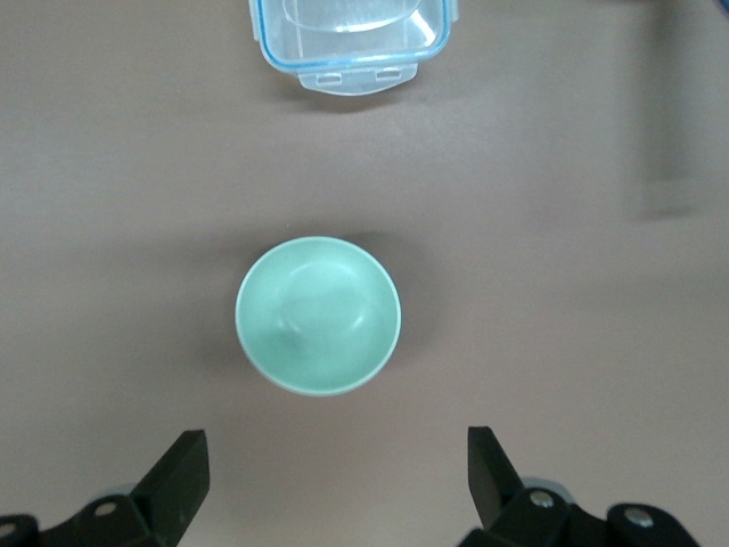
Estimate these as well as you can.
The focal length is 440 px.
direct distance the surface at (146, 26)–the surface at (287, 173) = 16.2 cm
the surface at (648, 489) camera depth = 44.3 cm
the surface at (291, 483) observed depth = 44.1 cm
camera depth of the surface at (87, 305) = 40.5 cm
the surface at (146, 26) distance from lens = 35.7 cm
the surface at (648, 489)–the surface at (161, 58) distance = 61.1 cm
